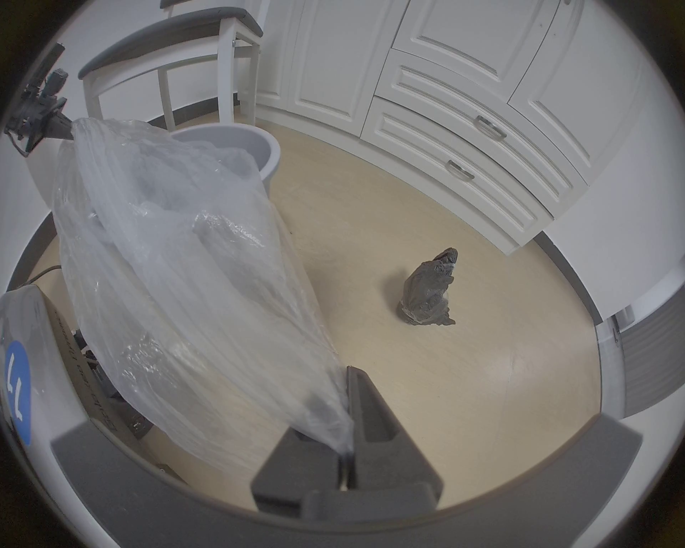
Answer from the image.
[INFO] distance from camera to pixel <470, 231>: 65 centimeters
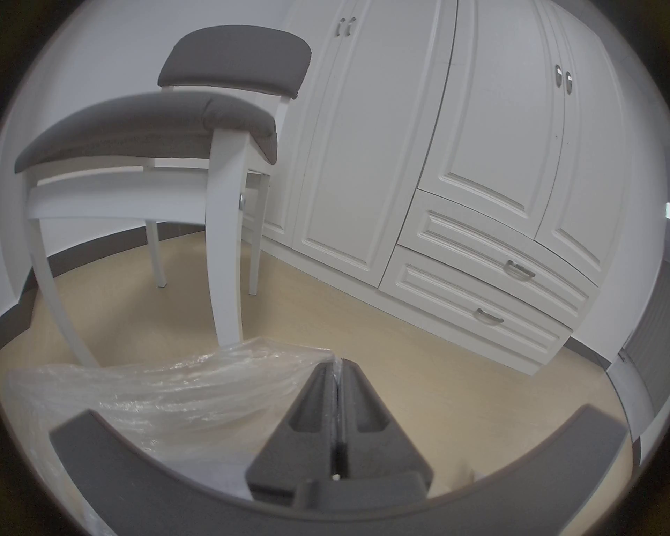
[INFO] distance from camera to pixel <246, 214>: 84 centimeters
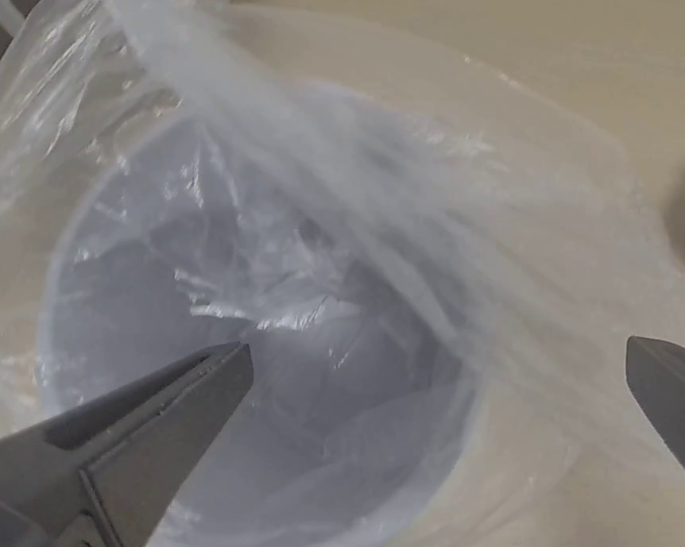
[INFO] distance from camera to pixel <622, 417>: 32 centimeters
